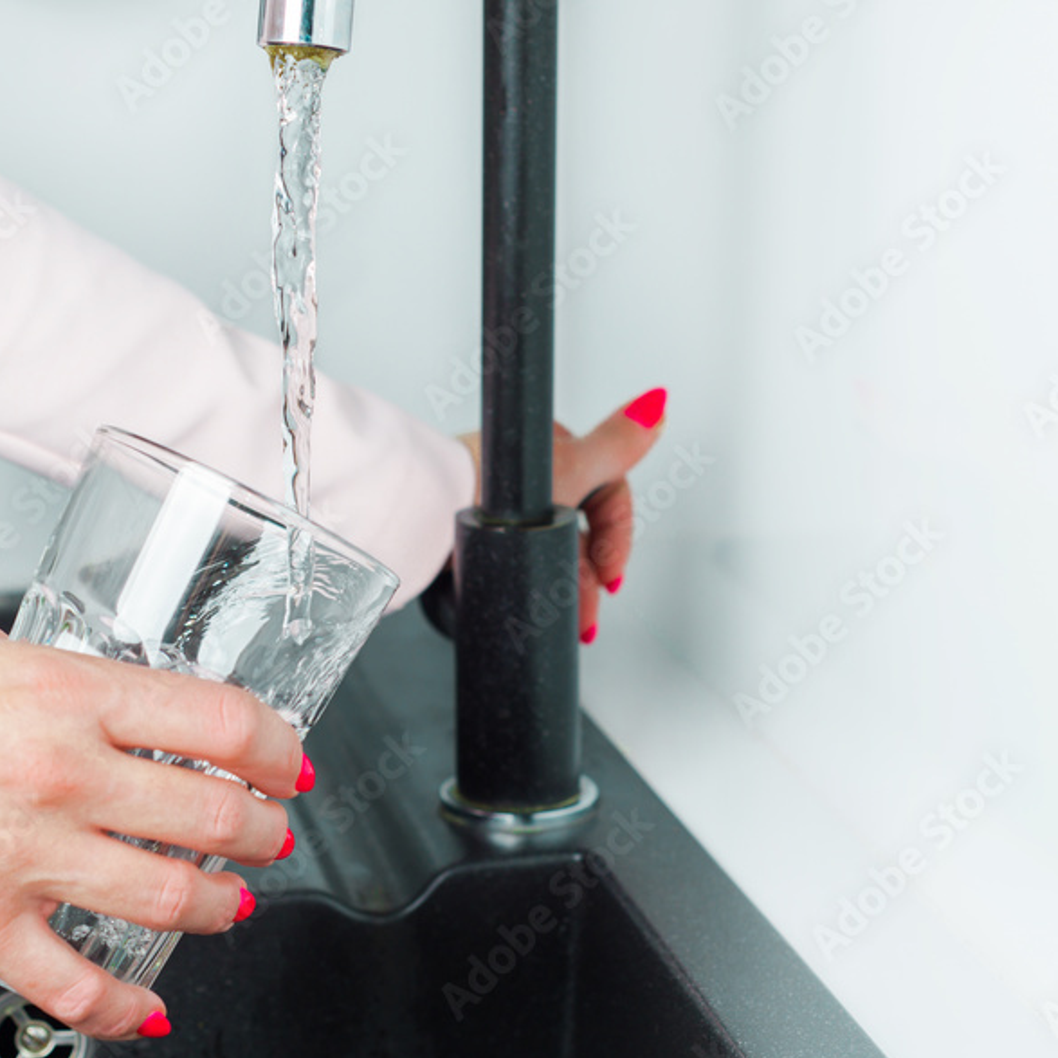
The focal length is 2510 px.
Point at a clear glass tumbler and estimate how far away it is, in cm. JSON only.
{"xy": [195, 611], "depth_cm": 57.8}
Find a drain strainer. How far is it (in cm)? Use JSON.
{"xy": [27, 1049], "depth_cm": 72.6}
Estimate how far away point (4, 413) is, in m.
0.784
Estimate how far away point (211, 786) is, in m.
0.574
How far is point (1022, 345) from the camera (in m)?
0.640
